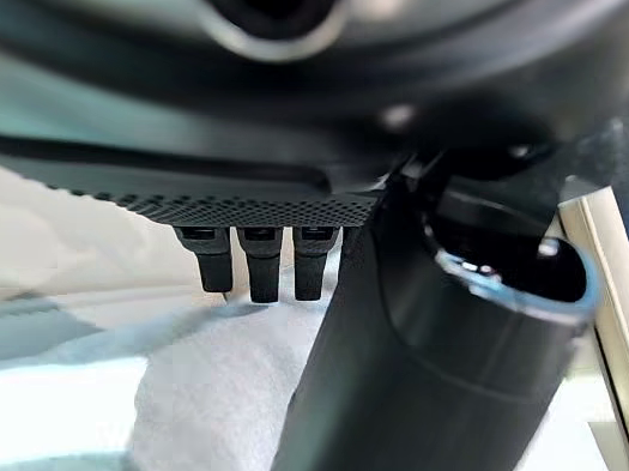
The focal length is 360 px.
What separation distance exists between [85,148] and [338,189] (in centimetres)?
4.0

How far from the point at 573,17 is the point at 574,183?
26 millimetres

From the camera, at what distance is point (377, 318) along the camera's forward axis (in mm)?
61

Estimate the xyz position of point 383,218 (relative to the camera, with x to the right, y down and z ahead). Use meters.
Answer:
(0.012, -0.003, 0.065)

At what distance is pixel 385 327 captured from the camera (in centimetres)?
5.9

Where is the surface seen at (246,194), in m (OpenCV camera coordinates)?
(-0.013, -0.008, 0.068)

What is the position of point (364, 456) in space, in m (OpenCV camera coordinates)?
(0.009, 0.041, 0.065)

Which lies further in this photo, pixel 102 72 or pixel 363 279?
pixel 363 279

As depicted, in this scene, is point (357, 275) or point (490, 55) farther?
point (357, 275)

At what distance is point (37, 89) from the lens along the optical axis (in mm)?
46

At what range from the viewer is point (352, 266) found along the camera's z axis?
69 mm

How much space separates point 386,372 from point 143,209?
2.41 inches

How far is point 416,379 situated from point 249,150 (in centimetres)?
4.4

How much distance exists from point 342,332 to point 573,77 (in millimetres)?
51

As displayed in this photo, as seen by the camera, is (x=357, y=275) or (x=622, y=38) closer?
(x=622, y=38)

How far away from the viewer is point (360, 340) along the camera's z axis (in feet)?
0.21

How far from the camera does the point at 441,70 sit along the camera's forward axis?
46 millimetres

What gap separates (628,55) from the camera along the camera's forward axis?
0.159 feet

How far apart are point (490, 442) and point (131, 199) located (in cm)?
7.9

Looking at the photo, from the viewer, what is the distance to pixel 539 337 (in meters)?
0.05

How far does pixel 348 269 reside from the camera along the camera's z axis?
0.07 metres
